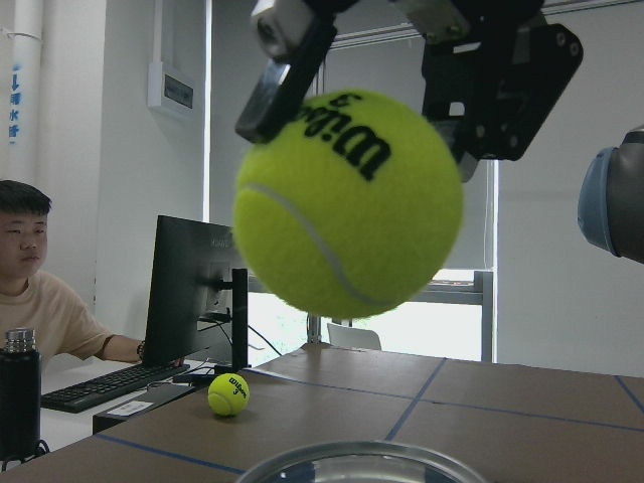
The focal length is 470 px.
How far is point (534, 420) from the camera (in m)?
0.798
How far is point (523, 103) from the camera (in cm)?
17.7
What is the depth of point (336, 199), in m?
0.125
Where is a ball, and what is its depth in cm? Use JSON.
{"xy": [347, 210], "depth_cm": 12.5}
